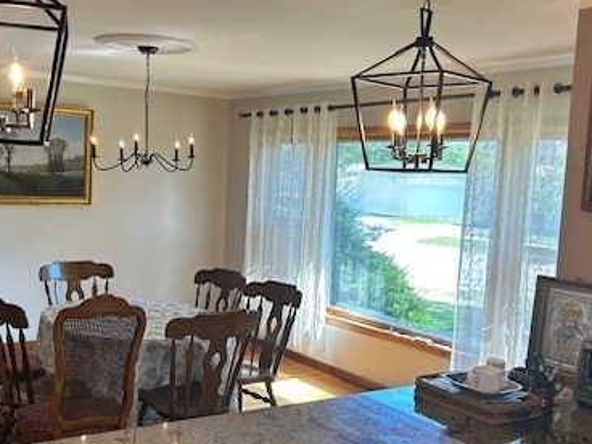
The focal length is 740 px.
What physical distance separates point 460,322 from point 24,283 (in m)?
3.62

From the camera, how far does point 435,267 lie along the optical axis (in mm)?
5376

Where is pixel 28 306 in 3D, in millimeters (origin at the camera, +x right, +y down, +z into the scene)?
(-2285, 720, 6149)

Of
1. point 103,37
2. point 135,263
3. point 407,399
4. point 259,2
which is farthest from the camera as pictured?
point 135,263

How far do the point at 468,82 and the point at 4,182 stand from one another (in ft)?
16.0

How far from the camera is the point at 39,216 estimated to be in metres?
6.18

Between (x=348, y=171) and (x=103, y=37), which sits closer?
(x=103, y=37)

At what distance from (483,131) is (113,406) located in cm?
285

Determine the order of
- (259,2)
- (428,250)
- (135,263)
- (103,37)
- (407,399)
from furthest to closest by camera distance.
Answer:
(135,263) → (428,250) → (103,37) → (259,2) → (407,399)

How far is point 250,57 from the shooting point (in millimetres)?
4807

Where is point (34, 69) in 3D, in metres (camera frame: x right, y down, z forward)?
(-2.07, -1.20, 5.78)

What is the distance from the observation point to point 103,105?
6.43 meters

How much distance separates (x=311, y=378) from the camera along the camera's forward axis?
19.2 feet

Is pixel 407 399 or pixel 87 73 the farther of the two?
pixel 87 73

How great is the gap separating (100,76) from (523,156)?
353cm

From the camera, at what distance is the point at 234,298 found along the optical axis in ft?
17.0

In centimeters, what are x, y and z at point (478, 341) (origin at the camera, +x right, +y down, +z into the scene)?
(113, 75, 465)

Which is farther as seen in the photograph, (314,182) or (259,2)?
(314,182)

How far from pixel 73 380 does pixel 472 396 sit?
197 cm

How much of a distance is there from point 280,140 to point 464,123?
190cm

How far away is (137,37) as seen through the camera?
164 inches

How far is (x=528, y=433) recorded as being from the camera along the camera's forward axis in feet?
7.29

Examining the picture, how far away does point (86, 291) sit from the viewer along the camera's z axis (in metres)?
5.92
